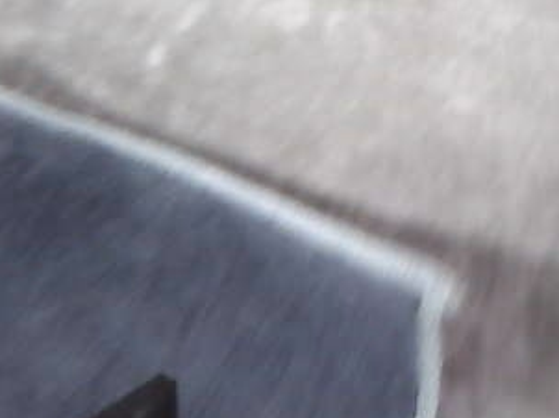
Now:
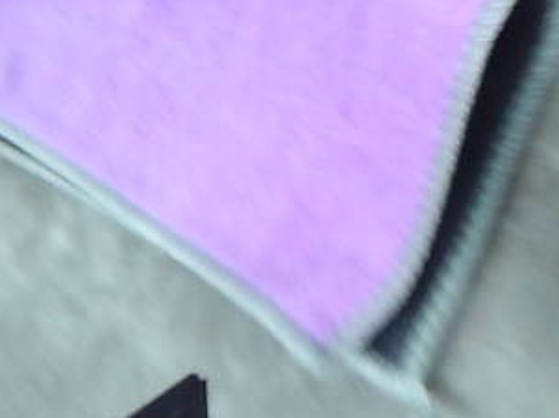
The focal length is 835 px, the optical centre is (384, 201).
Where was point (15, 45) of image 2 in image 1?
out of view
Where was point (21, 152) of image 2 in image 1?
out of view
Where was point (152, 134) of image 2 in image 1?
out of view
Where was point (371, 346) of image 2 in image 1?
out of view
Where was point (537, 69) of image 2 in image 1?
out of view
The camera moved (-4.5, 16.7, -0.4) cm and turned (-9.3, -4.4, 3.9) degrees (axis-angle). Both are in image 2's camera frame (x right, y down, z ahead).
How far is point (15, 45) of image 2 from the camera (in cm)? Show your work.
Same point in image 1: out of view, so can't triangulate
Depth by eye: about 31.1 cm
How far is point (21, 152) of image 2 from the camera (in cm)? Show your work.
Same point in image 1: out of view, so can't triangulate
Depth by eye: about 30.9 cm
